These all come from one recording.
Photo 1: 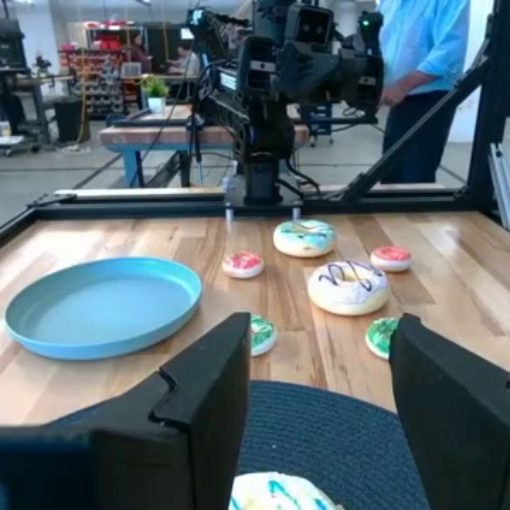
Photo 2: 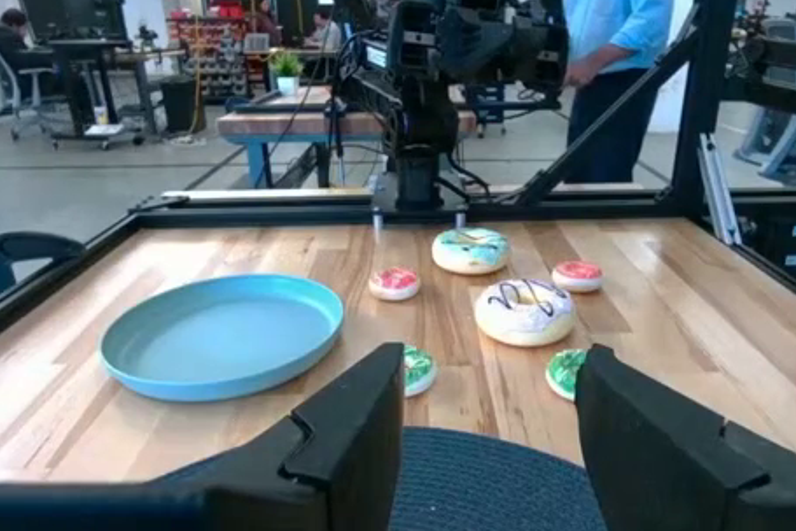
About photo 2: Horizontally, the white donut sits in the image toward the right.
